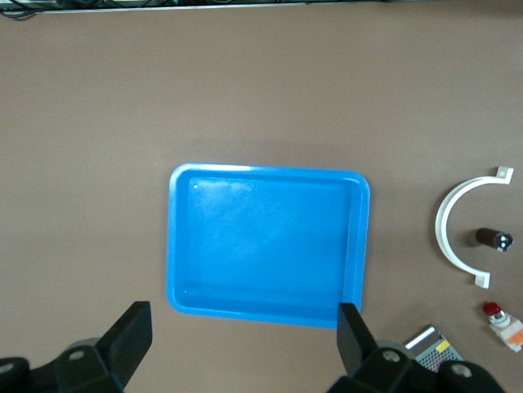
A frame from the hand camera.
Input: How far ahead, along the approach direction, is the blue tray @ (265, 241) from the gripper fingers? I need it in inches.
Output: For the fingertips to be even with the blue tray, the arm must advance 15 in.
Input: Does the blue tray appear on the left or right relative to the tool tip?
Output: With the gripper as reference, the blue tray sits to the right.
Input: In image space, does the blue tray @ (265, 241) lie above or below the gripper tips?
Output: In the image, the blue tray @ (265, 241) is above the gripper tips.
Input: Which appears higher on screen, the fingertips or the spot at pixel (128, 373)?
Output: The fingertips are higher in the picture.
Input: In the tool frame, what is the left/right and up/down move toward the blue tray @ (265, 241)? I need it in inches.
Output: To center the blue tray @ (265, 241) on the tool axis, the gripper moves 1 in right and 2 in down.
